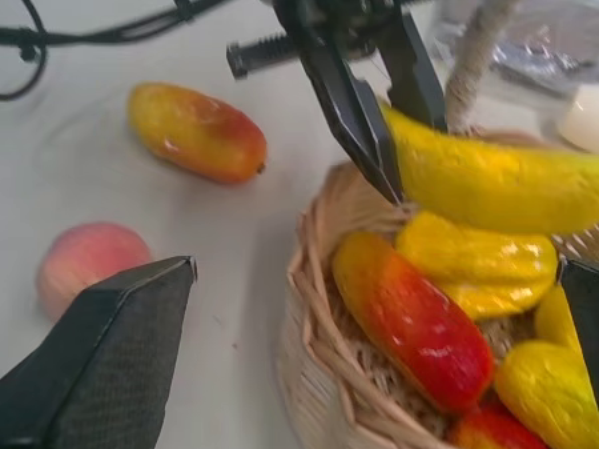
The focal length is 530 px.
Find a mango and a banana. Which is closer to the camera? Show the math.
Mango: pixel (406, 316), depth ≈ 25.8 cm
Banana: pixel (483, 185), depth ≈ 18.4 cm
Depths: 18.4 < 25.8
Answer: banana
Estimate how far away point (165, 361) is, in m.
0.086
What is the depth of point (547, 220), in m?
0.184
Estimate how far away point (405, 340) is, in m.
0.254
